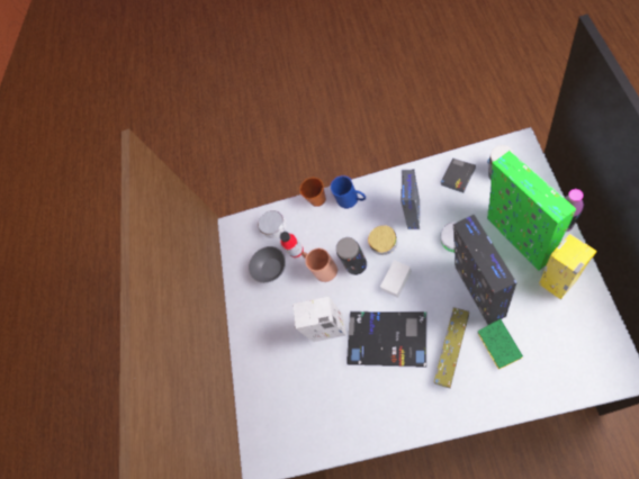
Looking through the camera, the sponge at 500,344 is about 124 centimetres away.
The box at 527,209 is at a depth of 113 centimetres.
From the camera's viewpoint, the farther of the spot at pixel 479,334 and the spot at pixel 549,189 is the spot at pixel 479,334.
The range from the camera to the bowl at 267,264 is 153 centimetres.
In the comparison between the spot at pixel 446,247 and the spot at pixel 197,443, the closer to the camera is the spot at pixel 197,443.
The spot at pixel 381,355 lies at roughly 132 centimetres from the camera.
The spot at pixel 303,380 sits 136 centimetres from the camera.
